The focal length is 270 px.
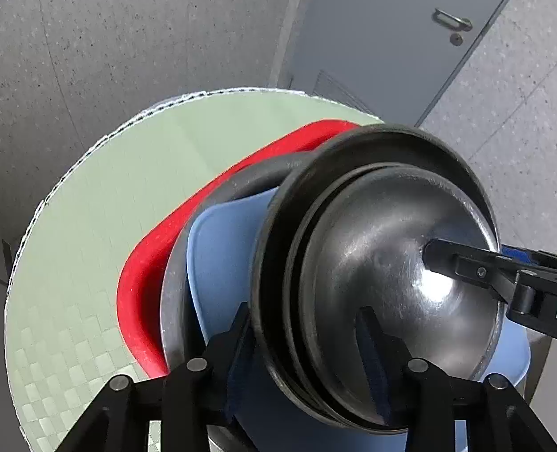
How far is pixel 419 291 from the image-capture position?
0.454 feet

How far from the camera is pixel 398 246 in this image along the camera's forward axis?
140 mm

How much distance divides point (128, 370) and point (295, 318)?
0.174m

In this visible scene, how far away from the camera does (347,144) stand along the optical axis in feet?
0.424

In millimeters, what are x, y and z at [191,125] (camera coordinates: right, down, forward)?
(-99, -113, 287)

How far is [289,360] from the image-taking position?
0.116 meters

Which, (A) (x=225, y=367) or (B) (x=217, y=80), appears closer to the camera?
(A) (x=225, y=367)

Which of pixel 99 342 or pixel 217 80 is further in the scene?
pixel 217 80

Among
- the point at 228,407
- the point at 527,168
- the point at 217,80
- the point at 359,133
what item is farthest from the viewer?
the point at 217,80

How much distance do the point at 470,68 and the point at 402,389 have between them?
920mm

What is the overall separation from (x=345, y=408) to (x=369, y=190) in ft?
0.347

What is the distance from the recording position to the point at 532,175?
1.898 feet

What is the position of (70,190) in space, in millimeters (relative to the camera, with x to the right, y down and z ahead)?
(-221, -40, 230)

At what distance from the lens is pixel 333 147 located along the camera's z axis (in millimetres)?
127

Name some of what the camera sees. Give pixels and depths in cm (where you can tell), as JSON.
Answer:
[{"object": "blue plate", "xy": [226, 252]}, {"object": "steel bowl", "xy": [395, 314], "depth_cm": 13.6}]

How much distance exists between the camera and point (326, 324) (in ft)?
0.420

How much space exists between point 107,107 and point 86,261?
93.5cm

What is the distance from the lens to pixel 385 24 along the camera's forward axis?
2.442 feet
